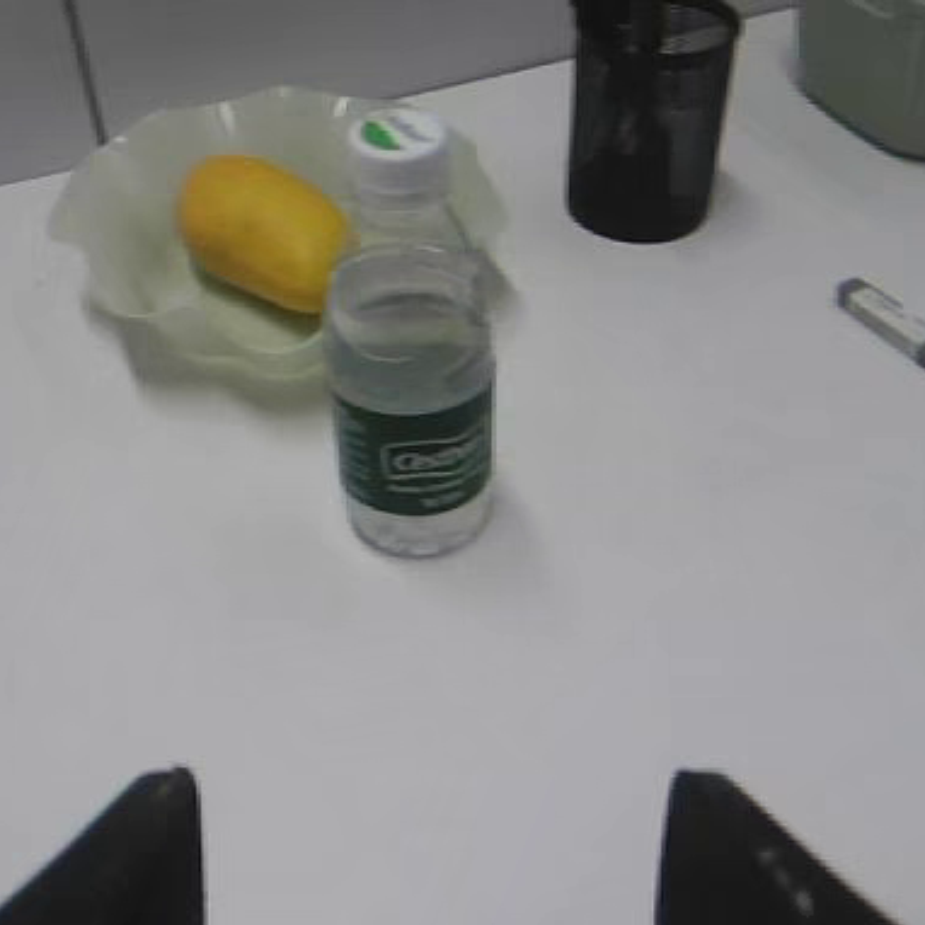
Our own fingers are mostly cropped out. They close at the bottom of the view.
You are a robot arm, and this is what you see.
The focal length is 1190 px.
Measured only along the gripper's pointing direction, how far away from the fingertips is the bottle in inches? 11.6
